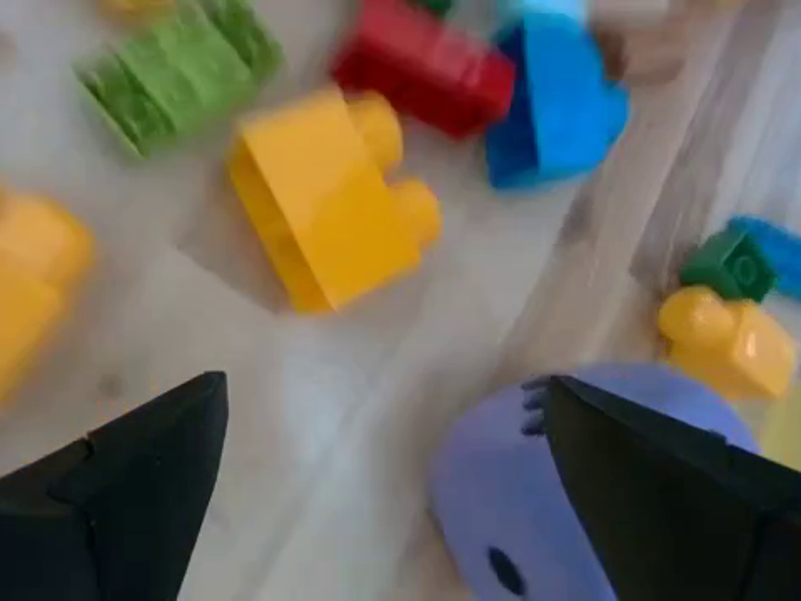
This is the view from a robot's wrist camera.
In the left-right direction, how far is the green brick located at (x=728, y=266) from the fingers in meters? Answer: 0.176 m right
Determine the axial distance between the fingertips and the green brick located at (x=728, y=266). Report lengths in meters. Answer: ~0.153 m
